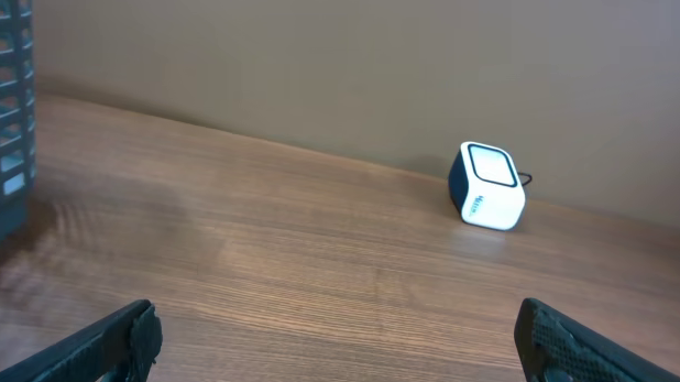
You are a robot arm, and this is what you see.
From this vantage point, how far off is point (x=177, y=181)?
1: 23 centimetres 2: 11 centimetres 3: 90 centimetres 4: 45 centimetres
4
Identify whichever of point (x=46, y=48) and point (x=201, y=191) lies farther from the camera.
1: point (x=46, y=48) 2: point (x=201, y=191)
1
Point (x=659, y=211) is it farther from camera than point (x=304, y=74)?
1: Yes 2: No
1
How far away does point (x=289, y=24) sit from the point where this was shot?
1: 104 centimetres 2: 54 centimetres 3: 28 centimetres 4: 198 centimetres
2
